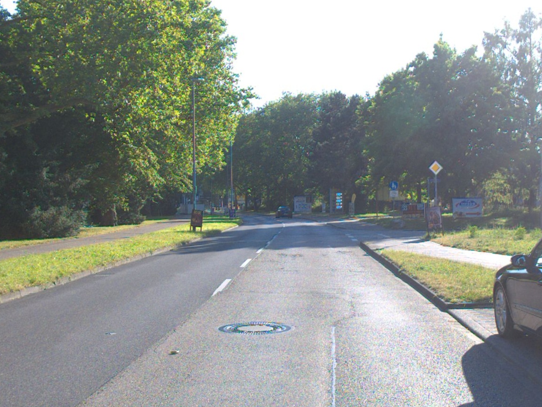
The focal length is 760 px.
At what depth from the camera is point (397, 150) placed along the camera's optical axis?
58808 millimetres

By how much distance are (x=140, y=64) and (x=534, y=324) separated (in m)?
26.8

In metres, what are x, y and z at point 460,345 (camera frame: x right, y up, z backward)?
(2.15, -1.53, -8.51)

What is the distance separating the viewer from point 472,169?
169 feet

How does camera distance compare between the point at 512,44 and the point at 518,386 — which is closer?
the point at 518,386

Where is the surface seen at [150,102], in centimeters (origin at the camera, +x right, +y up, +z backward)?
(-586, 470, -3746)

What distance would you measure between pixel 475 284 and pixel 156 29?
22.2 m

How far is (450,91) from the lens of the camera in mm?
56881

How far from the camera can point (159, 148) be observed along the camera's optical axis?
2118 inches

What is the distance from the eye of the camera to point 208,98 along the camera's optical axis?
53066mm

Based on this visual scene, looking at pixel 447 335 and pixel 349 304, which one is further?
pixel 349 304

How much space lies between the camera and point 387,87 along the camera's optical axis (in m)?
56.9

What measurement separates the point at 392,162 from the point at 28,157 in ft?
90.9

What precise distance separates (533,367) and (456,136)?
154 feet

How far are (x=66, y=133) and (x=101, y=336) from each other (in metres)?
41.2

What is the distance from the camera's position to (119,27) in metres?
34.3

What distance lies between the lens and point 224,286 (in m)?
14.8

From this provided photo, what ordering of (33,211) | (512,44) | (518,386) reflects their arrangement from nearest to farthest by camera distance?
(518,386), (33,211), (512,44)

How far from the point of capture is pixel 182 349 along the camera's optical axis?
8379 mm

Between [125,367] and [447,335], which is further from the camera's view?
[447,335]

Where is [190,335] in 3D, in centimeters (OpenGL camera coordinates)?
(-97, -151, -922)

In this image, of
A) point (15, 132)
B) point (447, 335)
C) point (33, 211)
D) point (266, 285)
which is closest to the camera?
point (447, 335)

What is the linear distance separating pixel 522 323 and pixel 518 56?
6254 centimetres
